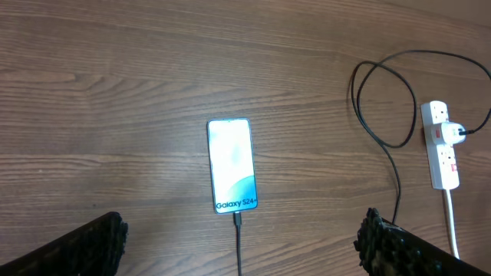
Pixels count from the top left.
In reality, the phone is 72 millimeters wide.
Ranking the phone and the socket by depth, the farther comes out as the socket.
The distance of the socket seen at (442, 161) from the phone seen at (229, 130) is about 502 millimeters.
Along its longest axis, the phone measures 157 millimeters.
